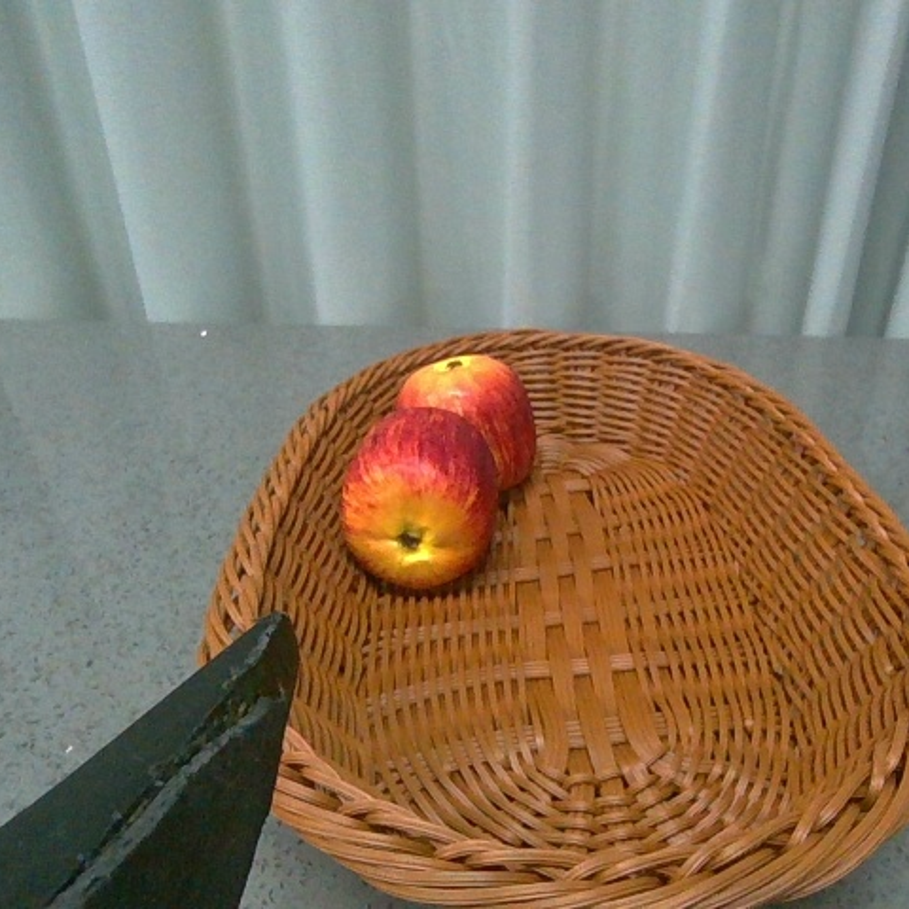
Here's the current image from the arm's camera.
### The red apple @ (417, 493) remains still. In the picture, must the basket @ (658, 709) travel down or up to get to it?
Up

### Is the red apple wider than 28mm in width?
Yes

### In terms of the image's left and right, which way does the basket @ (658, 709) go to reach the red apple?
Left

